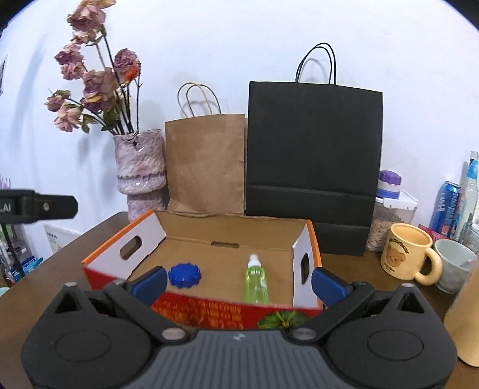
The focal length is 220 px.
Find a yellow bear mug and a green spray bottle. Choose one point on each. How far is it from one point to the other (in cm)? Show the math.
Yellow bear mug: pixel (407, 251), depth ≈ 30.6 cm
Green spray bottle: pixel (256, 279), depth ≈ 32.1 cm
Difference across the image ≈ 27.1 cm
Depth difference = 32.1 − 30.6 = 1.5 cm
Distance = √(difference across the image² + depth difference²) = √(27.1² + 1.5²) = 27.1 cm
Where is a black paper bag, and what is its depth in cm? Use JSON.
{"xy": [313, 159], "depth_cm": 37.8}
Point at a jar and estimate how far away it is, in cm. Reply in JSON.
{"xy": [389, 221], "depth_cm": 38.2}
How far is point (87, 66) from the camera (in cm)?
50.4
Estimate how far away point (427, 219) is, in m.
0.452
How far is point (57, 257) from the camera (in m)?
0.384
